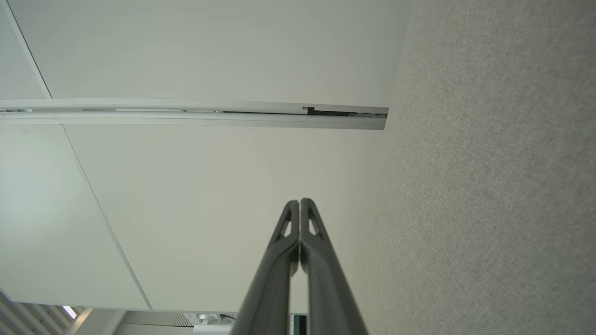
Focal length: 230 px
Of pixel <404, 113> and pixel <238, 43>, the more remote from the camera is pixel <238, 43>.
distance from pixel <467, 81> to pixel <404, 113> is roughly 10.9 centimetres
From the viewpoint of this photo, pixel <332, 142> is 70.8 centimetres away.
